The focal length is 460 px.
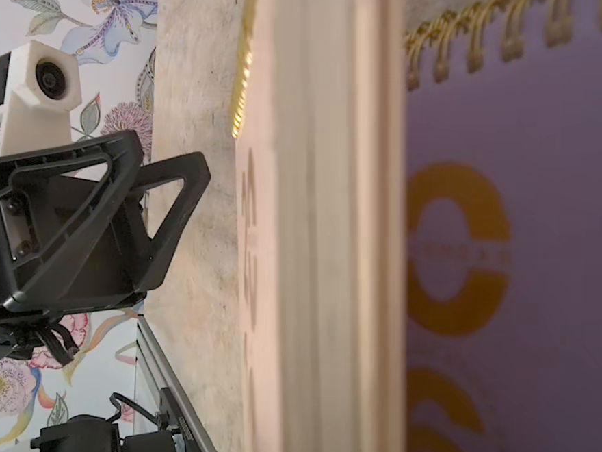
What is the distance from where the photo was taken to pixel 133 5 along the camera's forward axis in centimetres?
67.8

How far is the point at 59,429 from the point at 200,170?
0.35 metres

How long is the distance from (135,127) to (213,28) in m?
0.32

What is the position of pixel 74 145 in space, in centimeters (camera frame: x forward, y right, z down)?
(18.8, -9.8, -3.2)

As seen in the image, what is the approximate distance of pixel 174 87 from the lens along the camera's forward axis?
1.833 feet

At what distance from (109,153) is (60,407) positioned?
69.9 centimetres

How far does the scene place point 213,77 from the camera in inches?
17.11

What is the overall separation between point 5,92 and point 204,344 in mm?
280

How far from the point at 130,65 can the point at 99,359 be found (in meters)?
0.45

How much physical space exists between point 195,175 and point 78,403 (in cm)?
67.5

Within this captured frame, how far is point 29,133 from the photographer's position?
24.0 cm

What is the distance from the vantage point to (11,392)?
670 mm

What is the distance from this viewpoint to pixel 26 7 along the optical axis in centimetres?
61.0

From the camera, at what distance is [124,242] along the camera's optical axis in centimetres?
24.0

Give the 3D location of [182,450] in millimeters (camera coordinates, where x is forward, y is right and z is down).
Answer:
(475, -131, 228)

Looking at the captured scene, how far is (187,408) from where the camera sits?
1.623 ft

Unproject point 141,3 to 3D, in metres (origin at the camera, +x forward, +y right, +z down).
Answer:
(0.685, -0.242, -0.310)

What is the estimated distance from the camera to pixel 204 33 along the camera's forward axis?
1.500 ft
